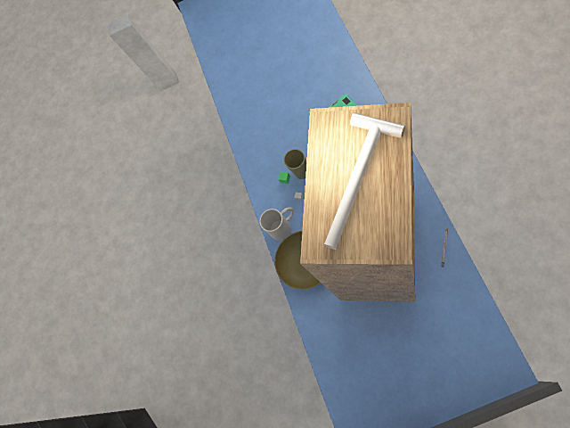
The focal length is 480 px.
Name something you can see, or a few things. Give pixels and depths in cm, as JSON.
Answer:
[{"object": "hammer", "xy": [360, 168], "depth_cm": 94.2}, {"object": "cup", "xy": [294, 161], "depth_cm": 152.9}, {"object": "mug", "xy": [274, 220], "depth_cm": 151.9}]

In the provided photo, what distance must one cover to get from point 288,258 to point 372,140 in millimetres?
615

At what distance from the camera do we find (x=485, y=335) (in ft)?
4.142

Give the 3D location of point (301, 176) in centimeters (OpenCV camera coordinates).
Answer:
(5.3, -12.1, 152.3)

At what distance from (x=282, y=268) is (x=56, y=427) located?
1155 millimetres

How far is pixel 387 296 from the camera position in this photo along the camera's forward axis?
4.170ft

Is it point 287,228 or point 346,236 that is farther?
point 287,228

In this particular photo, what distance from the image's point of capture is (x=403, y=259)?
0.889 metres

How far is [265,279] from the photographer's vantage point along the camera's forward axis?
7.985ft

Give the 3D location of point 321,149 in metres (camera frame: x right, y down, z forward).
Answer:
(0.077, -0.137, 1.007)

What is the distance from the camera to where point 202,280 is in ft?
8.287

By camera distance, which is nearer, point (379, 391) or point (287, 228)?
point (379, 391)

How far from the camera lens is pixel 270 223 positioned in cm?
150.9

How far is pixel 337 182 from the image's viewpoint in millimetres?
974

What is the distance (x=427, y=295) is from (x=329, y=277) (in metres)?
0.419

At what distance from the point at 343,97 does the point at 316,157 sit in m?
0.595

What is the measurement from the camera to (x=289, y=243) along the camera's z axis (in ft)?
4.837

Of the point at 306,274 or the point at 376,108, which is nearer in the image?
the point at 376,108
